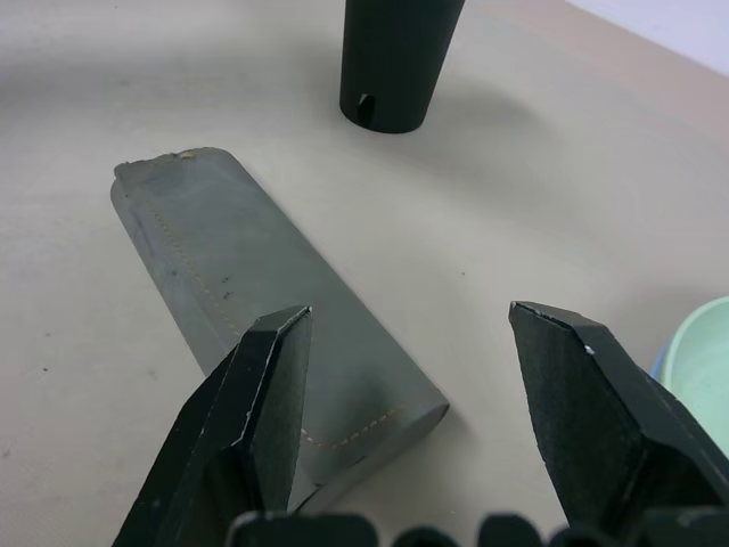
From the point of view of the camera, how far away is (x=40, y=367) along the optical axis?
0.481ft

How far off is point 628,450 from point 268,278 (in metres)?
0.11

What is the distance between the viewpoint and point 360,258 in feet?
0.66

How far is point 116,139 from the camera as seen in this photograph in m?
0.23

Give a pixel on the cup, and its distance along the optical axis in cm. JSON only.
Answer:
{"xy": [393, 68], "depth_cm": 25.0}

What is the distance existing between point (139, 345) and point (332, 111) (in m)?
0.20

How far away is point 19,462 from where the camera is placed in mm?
128

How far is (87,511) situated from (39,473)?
0.02 metres

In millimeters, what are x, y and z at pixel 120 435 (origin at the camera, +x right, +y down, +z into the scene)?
(-73, 50, 137)

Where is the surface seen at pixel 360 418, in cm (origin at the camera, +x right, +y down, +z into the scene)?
(0.1, 3.9, 12.1)

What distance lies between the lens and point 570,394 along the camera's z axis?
76 mm

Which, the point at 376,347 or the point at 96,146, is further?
the point at 96,146

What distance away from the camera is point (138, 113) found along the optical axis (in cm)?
25.5

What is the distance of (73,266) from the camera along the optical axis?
0.18 meters

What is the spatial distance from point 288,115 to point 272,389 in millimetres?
239

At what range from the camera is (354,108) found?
0.905 feet

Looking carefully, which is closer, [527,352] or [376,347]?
[527,352]

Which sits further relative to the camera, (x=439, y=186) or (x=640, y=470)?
(x=439, y=186)

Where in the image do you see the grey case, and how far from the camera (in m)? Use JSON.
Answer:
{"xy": [262, 256], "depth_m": 0.158}
